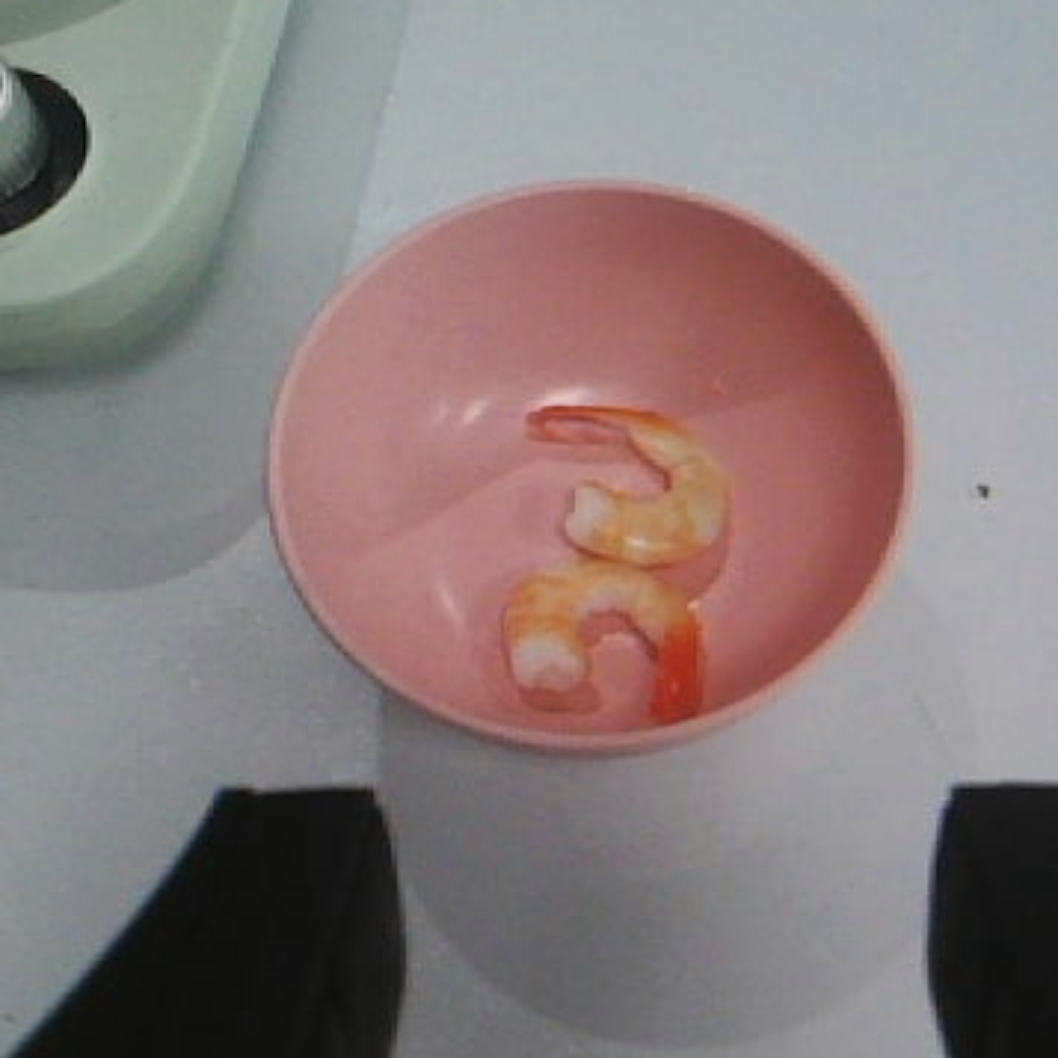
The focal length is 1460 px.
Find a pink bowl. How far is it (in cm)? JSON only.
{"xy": [644, 297], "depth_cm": 35.1}
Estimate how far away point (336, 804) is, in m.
0.109
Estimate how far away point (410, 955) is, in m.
0.317
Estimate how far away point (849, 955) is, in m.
0.317
